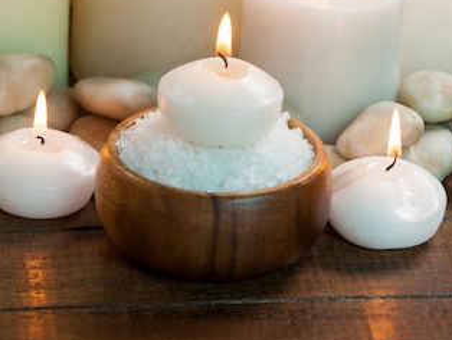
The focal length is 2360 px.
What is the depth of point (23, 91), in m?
0.939
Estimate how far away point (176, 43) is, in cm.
98.7
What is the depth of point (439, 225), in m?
0.898
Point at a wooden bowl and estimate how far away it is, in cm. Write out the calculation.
Location: (210, 219)
Opposite edges: (98, 213), (326, 222)
Apparent span = √((326 - 98)² + (222 - 213)²) = 228 px
True span ≈ 8.1 cm
Distance = focal length × true span / apparent span = 2360 × 8.1 / 228 = 83.8 cm
